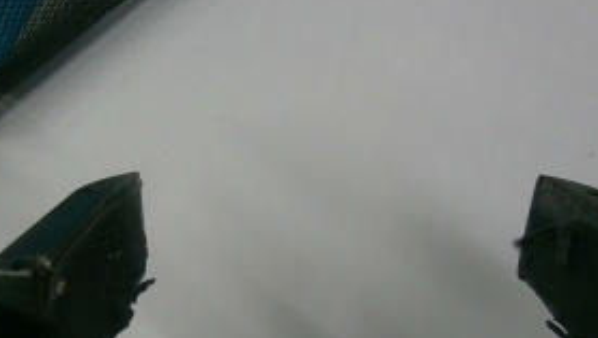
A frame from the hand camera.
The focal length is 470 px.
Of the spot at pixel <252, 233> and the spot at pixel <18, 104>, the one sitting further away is the spot at pixel <18, 104>.
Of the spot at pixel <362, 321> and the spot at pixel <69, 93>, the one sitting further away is the spot at pixel <69, 93>.
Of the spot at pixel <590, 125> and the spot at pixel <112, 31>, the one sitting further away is the spot at pixel <112, 31>.
